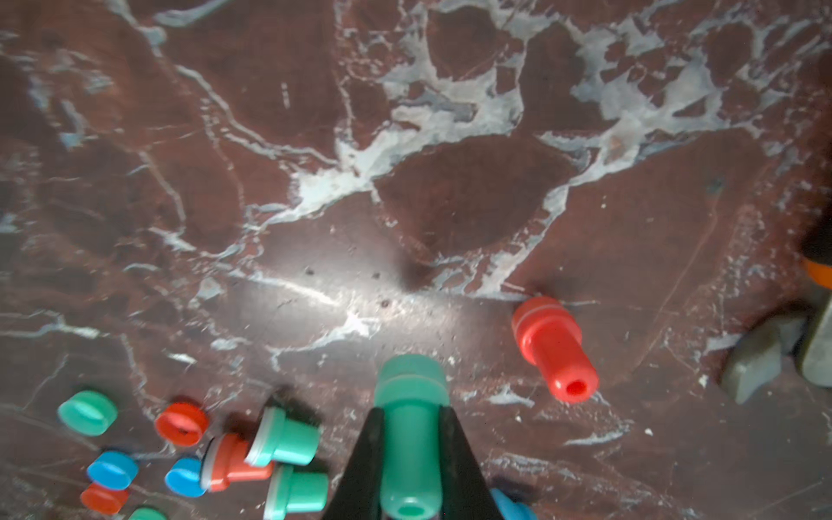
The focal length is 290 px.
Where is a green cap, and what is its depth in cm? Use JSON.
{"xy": [88, 414], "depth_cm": 17.4}
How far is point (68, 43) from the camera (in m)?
0.105
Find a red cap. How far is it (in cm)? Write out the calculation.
Position in the image: (547, 331)
Opposite edges: (536, 366), (581, 332)
Span in the image = sqrt((581 - 536)^2 + (366 - 332)^2) = 56 px
Real span: about 2.4 cm
Distance from the camera = focal length * real span / span in the image = 290 * 2.4 / 56 = 12.4 cm
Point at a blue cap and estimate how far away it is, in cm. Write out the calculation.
Position in the image: (114, 470)
Opposite edges: (98, 456), (128, 486)
Span in the image = sqrt((128 - 98)^2 + (486 - 456)^2) = 42 px
Real span: about 2.7 cm
Distance from the camera = focal length * real span / span in the image = 290 * 2.7 / 42 = 18.6 cm
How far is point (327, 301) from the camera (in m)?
0.143
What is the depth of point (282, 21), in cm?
10.0
